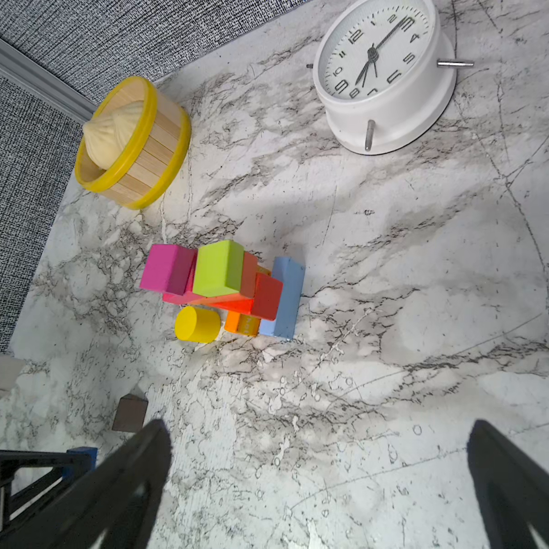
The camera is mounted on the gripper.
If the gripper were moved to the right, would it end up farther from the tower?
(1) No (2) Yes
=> 2
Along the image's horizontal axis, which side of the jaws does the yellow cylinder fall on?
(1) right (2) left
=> 2
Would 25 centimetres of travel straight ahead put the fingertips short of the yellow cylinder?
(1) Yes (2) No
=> 2
